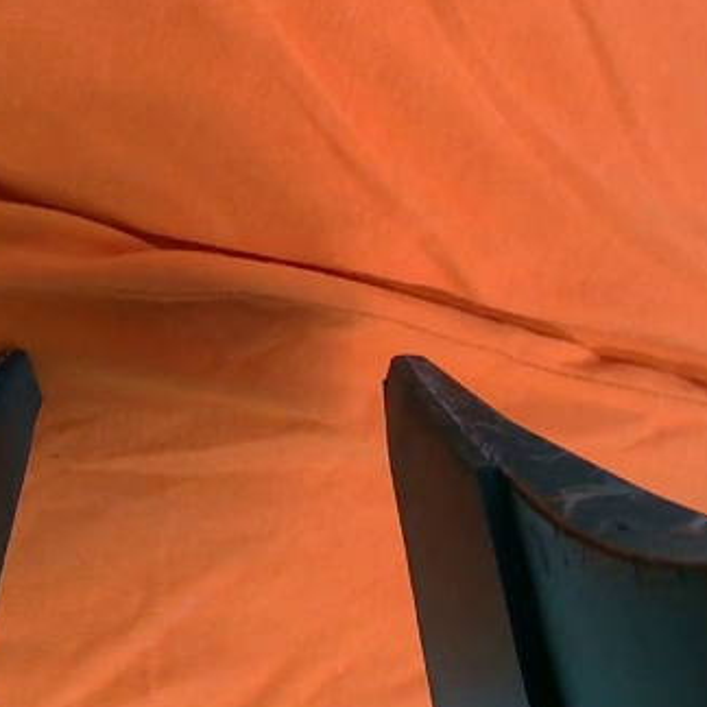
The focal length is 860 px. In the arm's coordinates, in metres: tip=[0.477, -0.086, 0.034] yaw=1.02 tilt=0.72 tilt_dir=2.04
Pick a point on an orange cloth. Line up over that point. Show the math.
Orange cloth: pixel (210, 77)
Going straight down, the gripper lands at: (177, 347)
Gap right in the image ≈ 0.006 m
Gap up in the image ≈ 0.049 m
Image right, in the arm's axes = (cos(yaw), sin(yaw)) = (cos(1.02), sin(1.02)) = (0.523, 0.852)
Image up, in the arm's axes = (-sin(yaw), cos(yaw)) = (-0.852, 0.523)
Move = gap right × image right + gap up × image up = 0.006 × (0.523, 0.852) + 0.049 × (-0.852, 0.523) = (-0.039, 0.031) m
Goal = tip + move = (0.477, -0.086) + (-0.039, 0.031) = (0.438, -0.055) m
Length of the move = √((-0.039)² + 0.031²) = 0.050 m
Lined up to begin with (within 0.02 m)? 0.050 ≥ 0.02, so no
